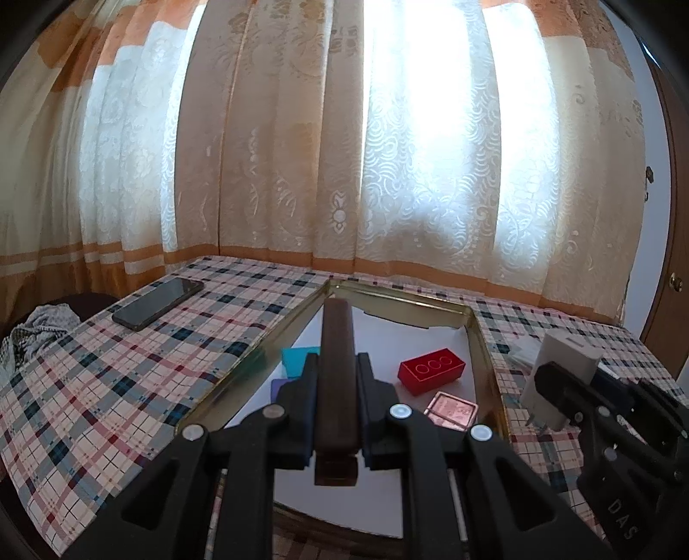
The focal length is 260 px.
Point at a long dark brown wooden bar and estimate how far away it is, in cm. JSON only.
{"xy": [338, 353], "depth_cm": 11.3}
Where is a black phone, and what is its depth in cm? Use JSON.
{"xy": [157, 303], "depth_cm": 32.7}
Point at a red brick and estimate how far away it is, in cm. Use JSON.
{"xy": [432, 369], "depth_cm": 23.2}
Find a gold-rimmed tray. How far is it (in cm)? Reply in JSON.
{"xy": [482, 345], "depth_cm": 23.8}
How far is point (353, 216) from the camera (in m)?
0.477
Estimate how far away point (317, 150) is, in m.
0.436
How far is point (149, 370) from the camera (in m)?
0.214
